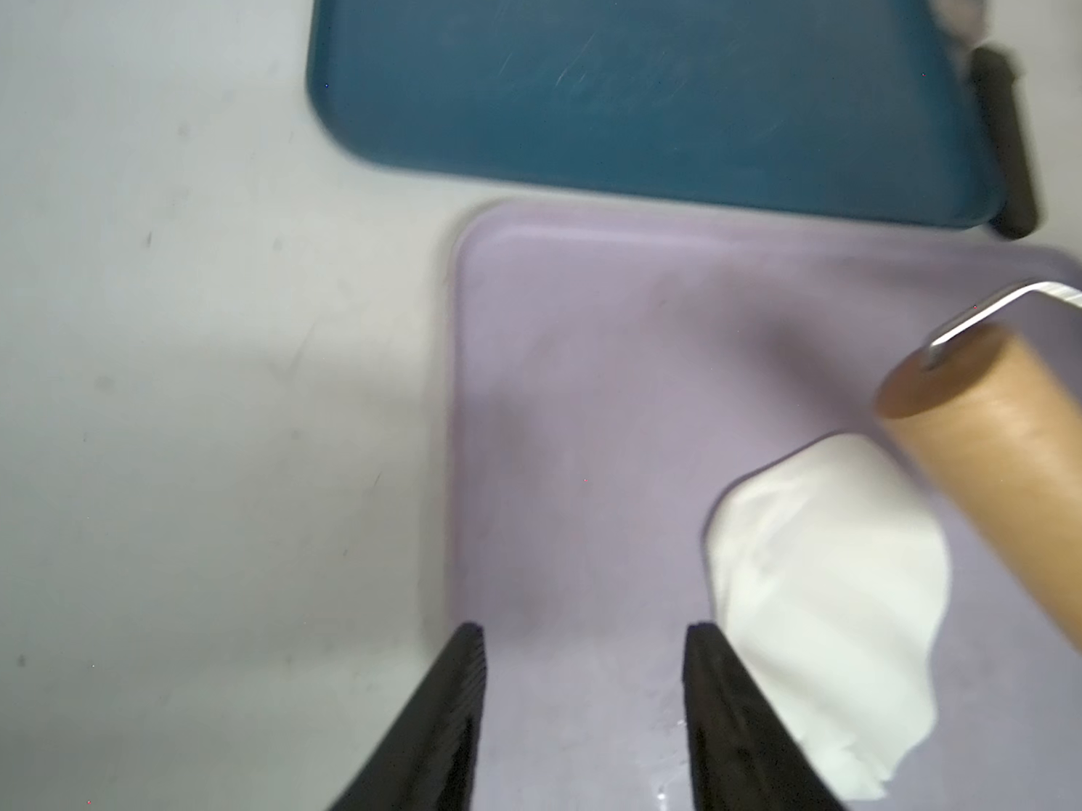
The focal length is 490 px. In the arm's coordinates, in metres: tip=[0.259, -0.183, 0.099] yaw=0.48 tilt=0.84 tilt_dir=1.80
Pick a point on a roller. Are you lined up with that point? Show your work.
Roller: pixel (1051, 498)
Where the gripper would land, going straight down: (521, 601)
Error right in the image ≈ 0.136 m
Error up in the image ≈ 0.027 m
Image right, in the arm's axes = (cos(yaw), sin(yaw)) = (cos(0.48), sin(0.48)) = (0.887, 0.462)
Image up, in the arm's axes = (-sin(yaw), cos(yaw)) = (-0.462, 0.887)
Move = error right * image right + error up * image up = 0.136 * (0.887, 0.462) + 0.027 * (-0.462, 0.887) = (0.108, 0.087) m
Goal = tip + move = (0.259, -0.183) + (0.108, 0.087) = (0.367, -0.096) m
Length of the move = sqrt(0.108^2 + 0.087^2) = 0.139 m
Lined up (within 0.02 m)? 0.139 >= 0.02, so no
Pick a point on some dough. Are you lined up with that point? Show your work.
Dough: pixel (832, 589)
Where the gripper would land, going straight down: (521, 601)
Error right in the image ≈ 0.127 m
Error up in the image ≈ 0.001 m
Image right, in the arm's axes = (cos(yaw), sin(yaw)) = (cos(0.48), sin(0.48)) = (0.887, 0.462)
Image up, in the arm's axes = (-sin(yaw), cos(yaw)) = (-0.462, 0.887)
Move = error right * image right + error up * image up = 0.127 * (0.887, 0.462) + 0.001 * (-0.462, 0.887) = (0.112, 0.060) m
Goal = tip + move = (0.259, -0.183) + (0.112, 0.060) = (0.371, -0.123) m
Length of the move = sqrt(0.112^2 + 0.060^2) = 0.127 m
Lined up (within 0.02 m)? 0.127 >= 0.02, so no
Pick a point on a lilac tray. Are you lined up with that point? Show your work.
Lilac tray: pixel (574, 363)
Where the gripper would land, going straight down: (521, 601)
Error right in the image ≈ 0.018 m
Error up in the image ≈ 0.085 m
Image right, in the arm's axes = (cos(yaw), sin(yaw)) = (cos(0.48), sin(0.48)) = (0.887, 0.462)
Image up, in the arm's axes = (-sin(yaw), cos(yaw)) = (-0.462, 0.887)
Move = error right * image right + error up * image up = 0.018 * (0.887, 0.462) + 0.085 * (-0.462, 0.887) = (-0.023, 0.084) m
Goal = tip + move = (0.259, -0.183) + (-0.023, 0.084) = (0.236, -0.099) m
Length of the move = sqrt((-0.023)^2 + 0.084^2) = 0.087 m
Lined up (within 0.02 m)? 0.087 >= 0.02, so no
